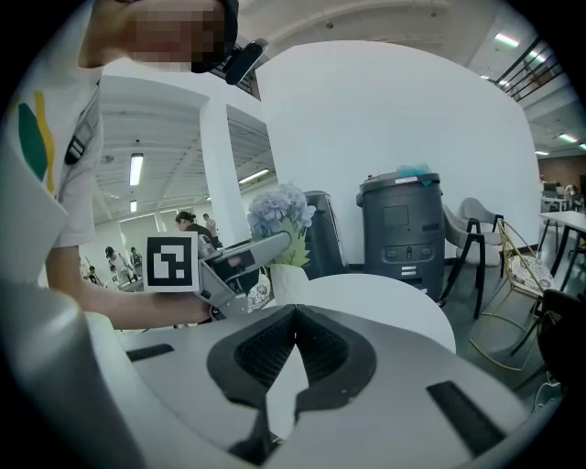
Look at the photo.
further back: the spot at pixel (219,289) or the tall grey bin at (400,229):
tall grey bin at (400,229)
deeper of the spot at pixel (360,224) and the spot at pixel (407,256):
spot at pixel (360,224)
